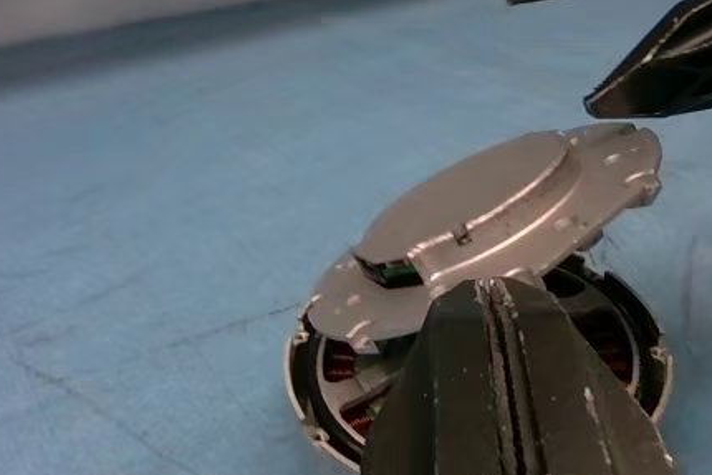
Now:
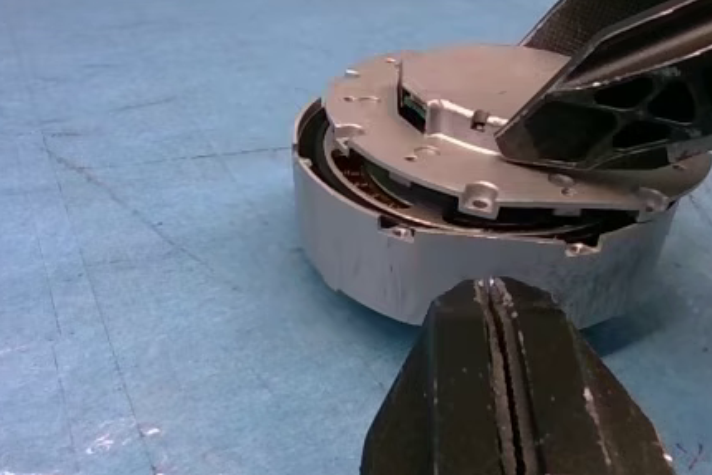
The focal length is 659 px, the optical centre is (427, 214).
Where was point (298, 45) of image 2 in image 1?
[250, 190]
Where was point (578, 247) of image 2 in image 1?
hidden
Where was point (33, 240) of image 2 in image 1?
out of view
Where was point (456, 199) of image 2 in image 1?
hidden
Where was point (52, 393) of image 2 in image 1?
out of view
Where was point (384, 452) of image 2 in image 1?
on the gripper
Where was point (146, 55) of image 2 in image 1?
[103, 229]
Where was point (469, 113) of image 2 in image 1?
moved
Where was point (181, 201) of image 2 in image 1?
[162, 401]
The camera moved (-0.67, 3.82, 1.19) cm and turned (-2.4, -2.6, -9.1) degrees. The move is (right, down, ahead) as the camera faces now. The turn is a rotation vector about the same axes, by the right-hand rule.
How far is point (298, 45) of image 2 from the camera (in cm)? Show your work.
In image 1: (250, 190)
Lens distortion: small
Corrected for the turn = (250, 190) rotated by (2.4, 2.6, 9.1) degrees = (289, 138)
Disparity in y = 138 − 45 = 93 px
Pixels from centre = 138 − 214 = -76 px
Depth = (focal length × move down − pixels from centre × move ahead) ÷ disparity = (659 × 3.82 − (-76) × 1.19) ÷ 93 = (2517.38 − (-90.44)) ÷ 93 = 2607.82 ÷ 93 = 28.0 cm
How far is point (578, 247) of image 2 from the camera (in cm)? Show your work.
In image 1: hidden, so can't triangulate
Depth ≈ 12.6 cm
